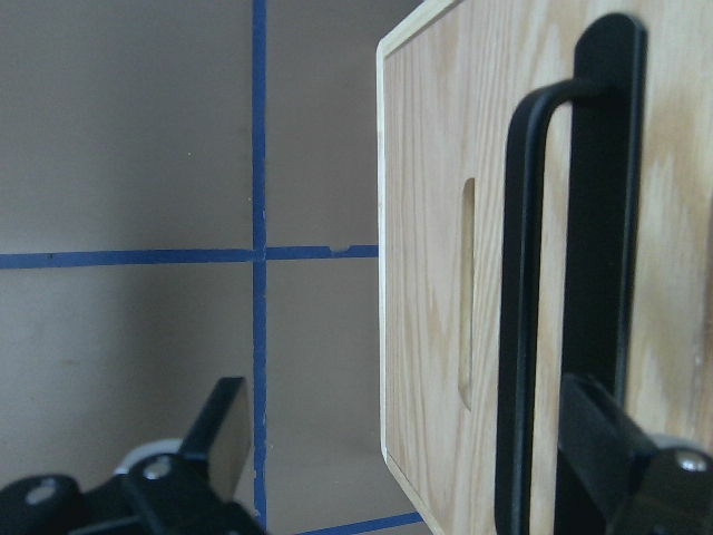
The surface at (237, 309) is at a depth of 387 mm.
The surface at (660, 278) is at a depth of 167 mm.
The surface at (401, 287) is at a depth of 373 mm.
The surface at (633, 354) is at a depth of 178 mm.
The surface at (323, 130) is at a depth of 387 mm.
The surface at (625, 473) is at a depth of 108 mm.
